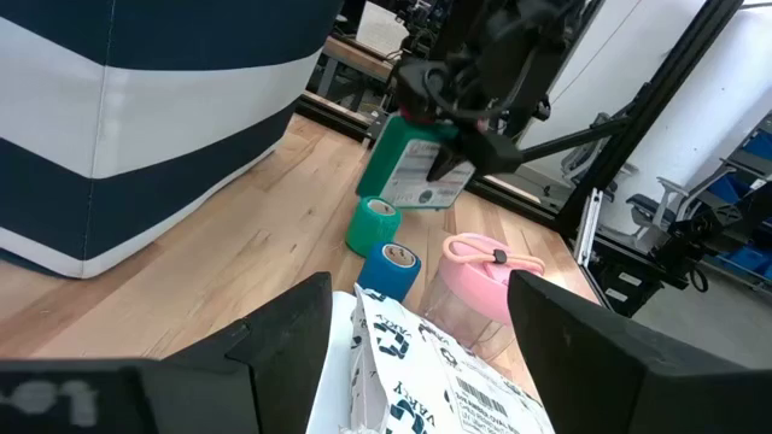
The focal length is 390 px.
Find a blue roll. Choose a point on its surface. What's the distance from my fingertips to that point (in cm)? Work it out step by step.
Where the fingertips would meet: pixel (424, 290), depth ≈ 11.0 cm
Blue roll: pixel (392, 263), depth ≈ 33.2 cm
Forward = object depth - fingertip depth = 33.2 - 11.0 = 22.2 cm
Right of the fingertips ≈ -0.7 cm
Down from the fingertips ≈ 1.6 cm
Total distance = sqrt(forward^2 + right^2 + down^2) = sqrt(22.2^2 + (-0.7)^2 + 1.6^2) = 22.3 cm
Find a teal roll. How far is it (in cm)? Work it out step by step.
Pixel: (376, 221)
Edges: (362, 254), (384, 201)
Apparent span = sqrt((384 - 362)^2 + (254 - 201)^2) = 57 px
Real span ≈ 6.2 cm
Distance from the camera = focal length * real span / apparent span = 390 * 6.2 / 57 = 42.4 cm
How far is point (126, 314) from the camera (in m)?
0.25
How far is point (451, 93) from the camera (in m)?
0.37
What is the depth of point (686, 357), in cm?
6.0
